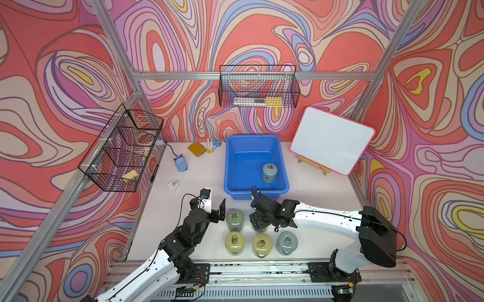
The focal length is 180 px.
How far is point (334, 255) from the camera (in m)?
0.669
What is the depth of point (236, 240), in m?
0.745
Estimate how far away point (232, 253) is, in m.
0.760
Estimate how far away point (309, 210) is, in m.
0.547
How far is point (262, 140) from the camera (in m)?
1.080
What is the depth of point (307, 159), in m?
1.065
